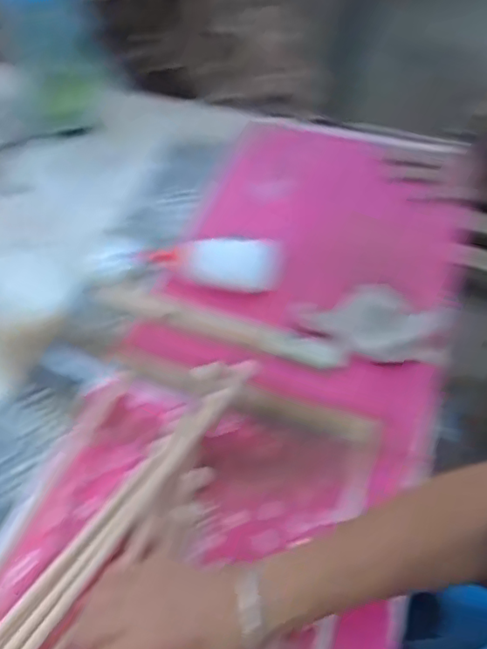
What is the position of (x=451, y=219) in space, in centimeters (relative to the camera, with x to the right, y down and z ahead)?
(52.5, -26.6, 150.7)

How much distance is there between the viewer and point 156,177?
0.875 m

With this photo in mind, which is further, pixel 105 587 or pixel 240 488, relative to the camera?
pixel 240 488

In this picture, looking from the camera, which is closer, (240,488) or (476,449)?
(240,488)

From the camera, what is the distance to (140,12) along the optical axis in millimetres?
1299

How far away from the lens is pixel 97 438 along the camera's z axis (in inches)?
23.78

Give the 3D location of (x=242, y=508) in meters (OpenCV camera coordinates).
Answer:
(-0.001, 0.173, 0.553)

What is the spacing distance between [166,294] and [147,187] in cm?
24.4

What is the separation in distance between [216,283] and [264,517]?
0.956 feet

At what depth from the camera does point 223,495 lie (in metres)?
0.557

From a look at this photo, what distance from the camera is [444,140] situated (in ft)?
5.249

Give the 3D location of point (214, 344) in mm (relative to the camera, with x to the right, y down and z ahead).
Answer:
(-34, 23, 683)

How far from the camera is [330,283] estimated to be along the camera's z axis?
1.562m

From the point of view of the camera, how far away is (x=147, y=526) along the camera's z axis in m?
0.528

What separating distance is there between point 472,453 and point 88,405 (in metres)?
0.836

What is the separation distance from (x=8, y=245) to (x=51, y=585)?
0.477 meters

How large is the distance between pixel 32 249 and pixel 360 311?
1.460ft

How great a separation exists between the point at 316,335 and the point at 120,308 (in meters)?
0.233

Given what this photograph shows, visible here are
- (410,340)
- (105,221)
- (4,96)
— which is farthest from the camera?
(4,96)

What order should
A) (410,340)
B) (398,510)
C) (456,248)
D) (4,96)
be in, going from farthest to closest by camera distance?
(456,248) > (4,96) > (410,340) > (398,510)

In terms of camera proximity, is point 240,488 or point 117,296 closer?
point 240,488

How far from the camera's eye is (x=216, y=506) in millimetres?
552

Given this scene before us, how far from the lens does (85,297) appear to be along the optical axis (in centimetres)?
71.9
